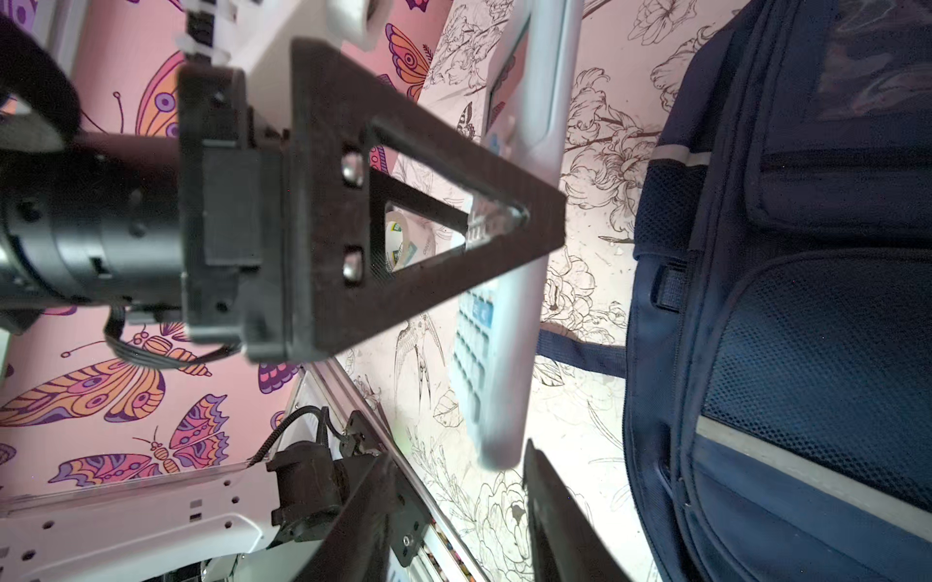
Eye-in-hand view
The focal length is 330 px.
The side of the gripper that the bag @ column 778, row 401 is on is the right.
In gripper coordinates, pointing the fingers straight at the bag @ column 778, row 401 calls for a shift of 6.0 inches right and 1.1 inches down.
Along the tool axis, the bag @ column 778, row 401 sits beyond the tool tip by 2.0 inches.
